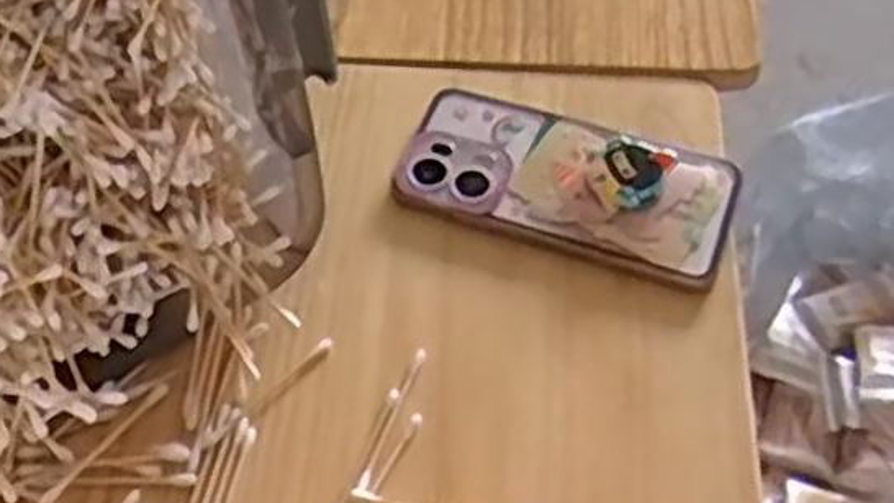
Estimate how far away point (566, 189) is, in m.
0.545
